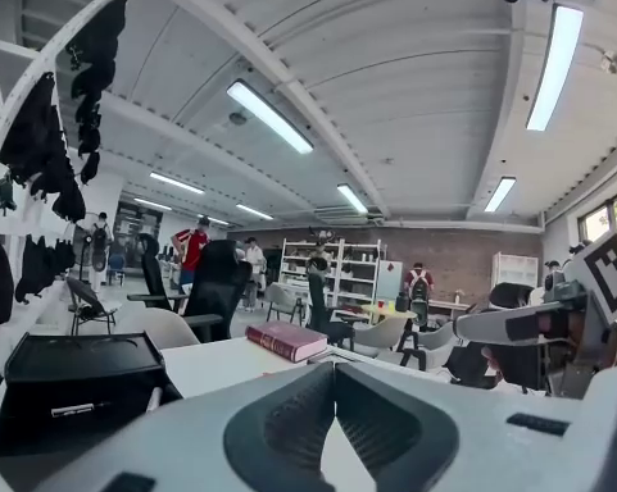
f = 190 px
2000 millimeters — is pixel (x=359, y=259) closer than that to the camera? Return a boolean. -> False
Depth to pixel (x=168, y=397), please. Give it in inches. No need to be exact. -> 8 inches
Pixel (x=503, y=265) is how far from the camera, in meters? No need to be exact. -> 2.98 meters
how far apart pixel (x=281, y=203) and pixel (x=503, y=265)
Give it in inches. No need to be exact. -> 216 inches
